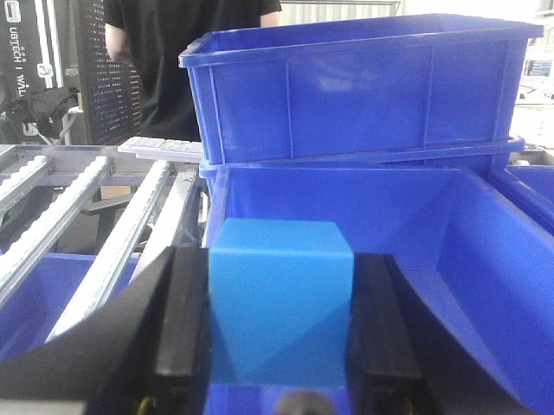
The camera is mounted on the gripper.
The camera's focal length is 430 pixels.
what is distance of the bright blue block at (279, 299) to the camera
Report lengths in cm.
10.4 cm
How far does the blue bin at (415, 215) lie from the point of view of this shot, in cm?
62.2 cm
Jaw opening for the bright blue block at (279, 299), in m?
0.034 m
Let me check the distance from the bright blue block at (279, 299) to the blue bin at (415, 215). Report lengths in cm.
56.2 cm
